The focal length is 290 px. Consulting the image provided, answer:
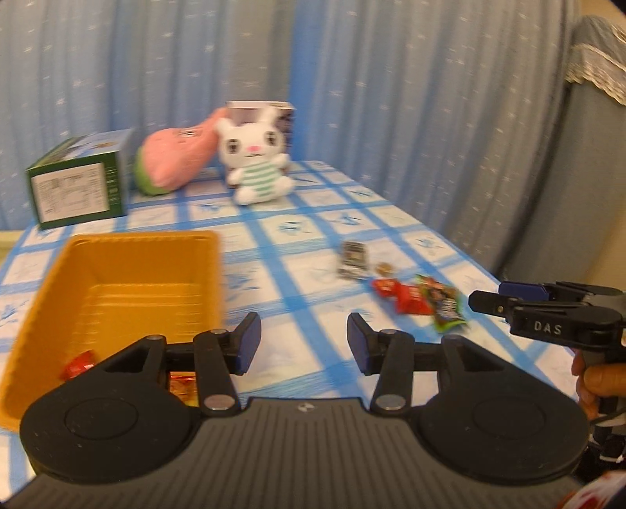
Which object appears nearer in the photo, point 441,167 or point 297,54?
point 297,54

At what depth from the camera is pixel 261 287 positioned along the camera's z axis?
37.8 centimetres

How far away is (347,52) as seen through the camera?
0.706 metres

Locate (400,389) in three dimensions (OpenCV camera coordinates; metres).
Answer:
(0.024, 0.036, 0.065)

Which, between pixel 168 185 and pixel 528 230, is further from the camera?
pixel 528 230

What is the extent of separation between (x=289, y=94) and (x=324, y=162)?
0.801 ft

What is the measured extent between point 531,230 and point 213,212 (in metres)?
1.272

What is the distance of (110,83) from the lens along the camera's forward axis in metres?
0.611

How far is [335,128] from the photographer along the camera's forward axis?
844mm

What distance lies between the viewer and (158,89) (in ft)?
2.162

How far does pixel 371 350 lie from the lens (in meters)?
0.098

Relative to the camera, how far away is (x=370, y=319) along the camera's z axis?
1.146 feet

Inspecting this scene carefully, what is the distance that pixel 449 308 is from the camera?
351 mm

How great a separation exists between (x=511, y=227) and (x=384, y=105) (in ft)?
2.759

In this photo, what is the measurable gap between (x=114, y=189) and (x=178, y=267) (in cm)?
24.6

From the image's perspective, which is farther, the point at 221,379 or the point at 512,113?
the point at 512,113

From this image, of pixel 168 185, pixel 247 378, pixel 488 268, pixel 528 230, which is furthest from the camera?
pixel 488 268

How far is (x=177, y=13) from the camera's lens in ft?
1.797

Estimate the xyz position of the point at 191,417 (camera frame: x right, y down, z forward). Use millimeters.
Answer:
(-26, 38, 54)

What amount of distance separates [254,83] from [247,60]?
0.070 m

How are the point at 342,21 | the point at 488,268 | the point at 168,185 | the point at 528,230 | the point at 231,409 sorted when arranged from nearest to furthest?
the point at 231,409 < the point at 168,185 < the point at 342,21 < the point at 528,230 < the point at 488,268

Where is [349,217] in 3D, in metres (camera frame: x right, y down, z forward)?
(0.088, -0.061, 0.570)

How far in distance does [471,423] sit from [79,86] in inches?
39.08
